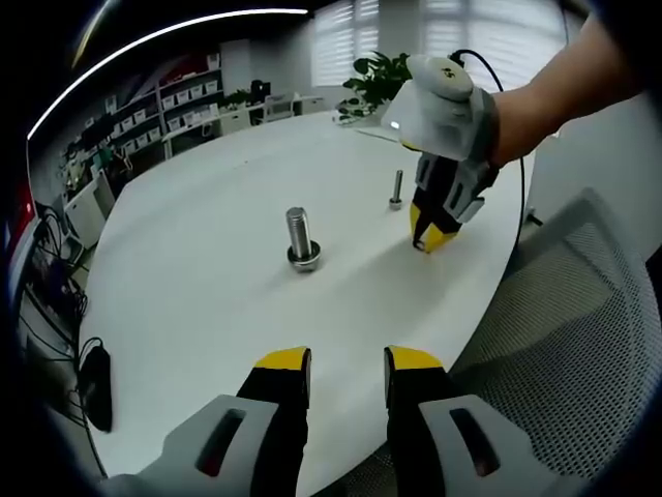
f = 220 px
Prompt: Next: the spot at (422, 89) or the spot at (397, 239), which is closer to the camera? Reply in plain English.
Response: Comparing the spot at (422, 89) and the spot at (397, 239), the smaller distance from the camera belongs to the spot at (422, 89).

Prompt: Could you check which is nearer to the camera, the spot at (205, 270) or the spot at (298, 197)? Reply in plain English.
Response: For the spot at (205, 270) versus the spot at (298, 197), closer to the camera is the spot at (205, 270).

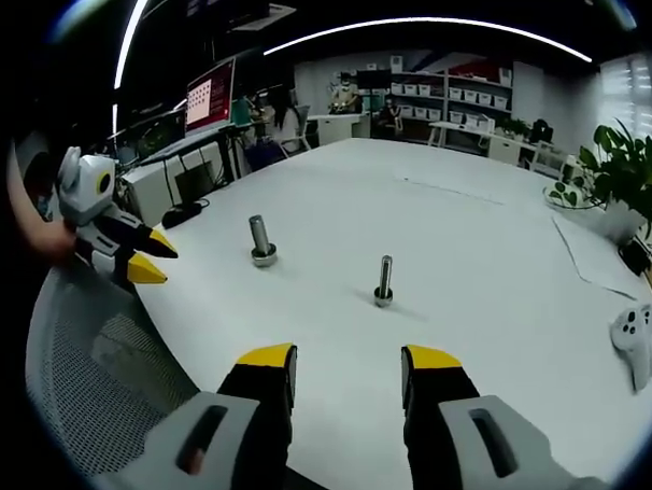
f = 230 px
Prompt: Next: the spot at (149, 198) or the spot at (337, 78), which is closer to the camera? Reply in plain English.
Response: Comparing the spot at (149, 198) and the spot at (337, 78), the smaller distance from the camera belongs to the spot at (149, 198).

Prompt: Could you check which is nearer to the camera, the spot at (253, 193) or the spot at (395, 373)? Reply in plain English.
Response: For the spot at (253, 193) versus the spot at (395, 373), closer to the camera is the spot at (395, 373).

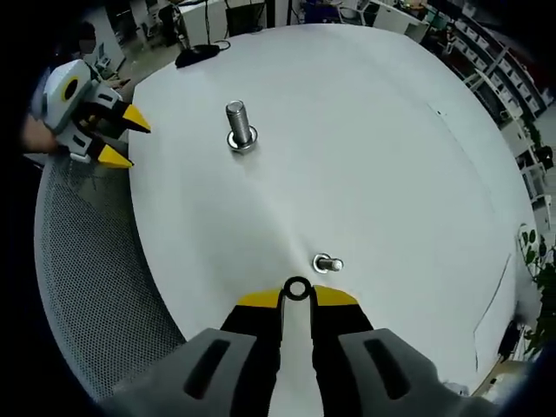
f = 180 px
Prompt: Next: the spot at (224, 131) or the spot at (305, 325), which is closer to the camera? Reply in plain English.
Response: Comparing the spot at (224, 131) and the spot at (305, 325), the smaller distance from the camera belongs to the spot at (305, 325).

Prompt: Could you check which is nearer to the camera, the spot at (175, 259) or the spot at (155, 100)? Reply in plain English.
Response: For the spot at (175, 259) versus the spot at (155, 100), closer to the camera is the spot at (175, 259).

